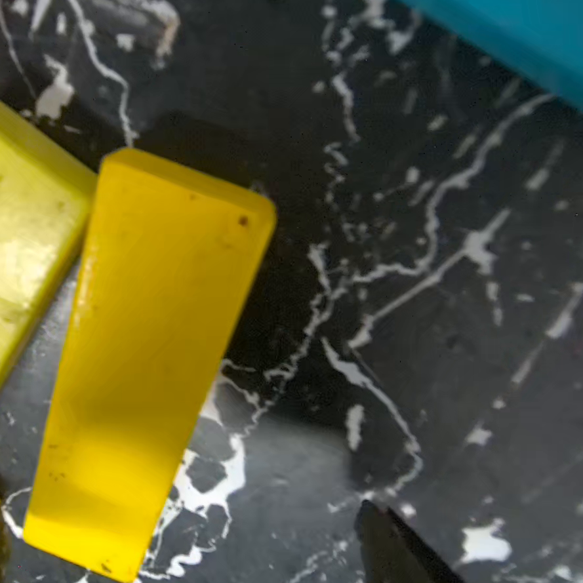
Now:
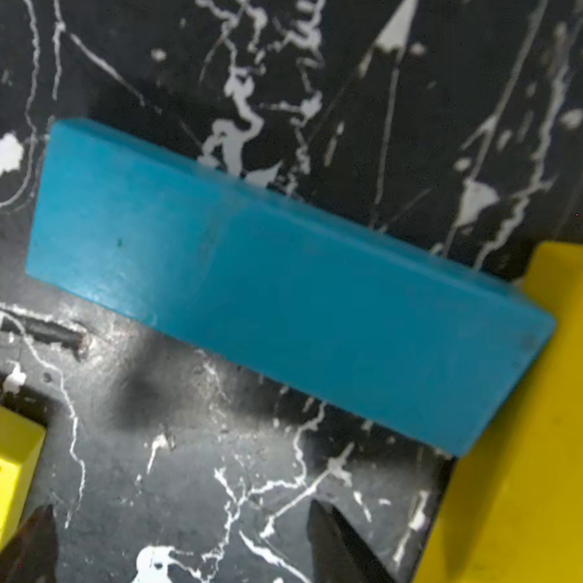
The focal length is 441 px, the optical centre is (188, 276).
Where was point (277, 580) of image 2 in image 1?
[355, 408]
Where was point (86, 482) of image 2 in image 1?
hidden
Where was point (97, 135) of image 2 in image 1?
out of view
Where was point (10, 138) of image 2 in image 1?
out of view
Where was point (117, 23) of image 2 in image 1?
out of view
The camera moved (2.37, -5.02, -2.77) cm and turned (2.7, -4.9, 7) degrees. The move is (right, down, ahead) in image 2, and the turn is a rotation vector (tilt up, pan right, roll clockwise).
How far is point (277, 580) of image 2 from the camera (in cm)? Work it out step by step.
Same point in image 1: (355, 408)
Lens distortion: small, but non-square pixels can throw off triangulation
Depth by eye ~ 11.8 cm
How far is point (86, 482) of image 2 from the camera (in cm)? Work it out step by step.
Same point in image 1: hidden, so can't triangulate
Depth by eye ~ 12.1 cm
